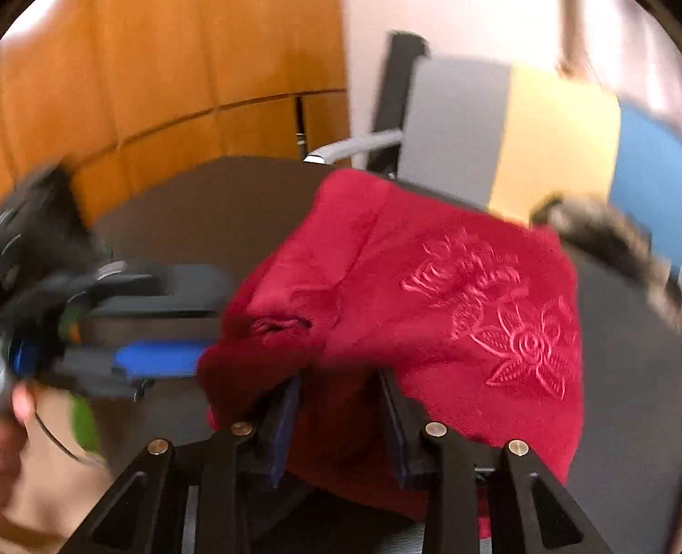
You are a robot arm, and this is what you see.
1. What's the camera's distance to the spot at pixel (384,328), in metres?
0.130 meters
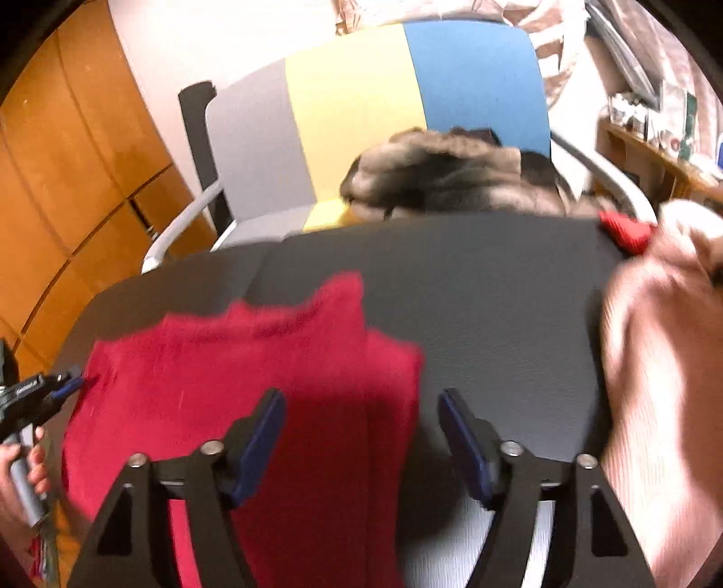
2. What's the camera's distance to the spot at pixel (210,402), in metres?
0.195 meters
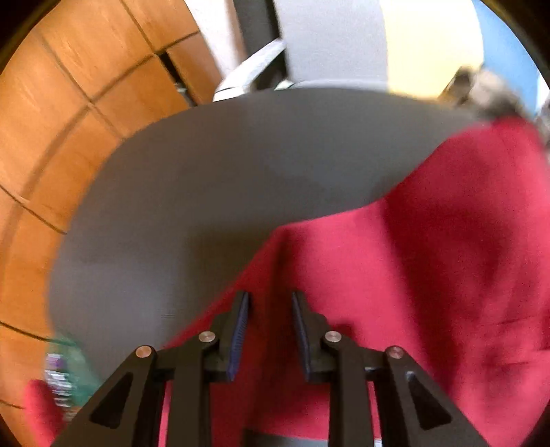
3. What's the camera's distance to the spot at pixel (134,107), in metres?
0.653 meters
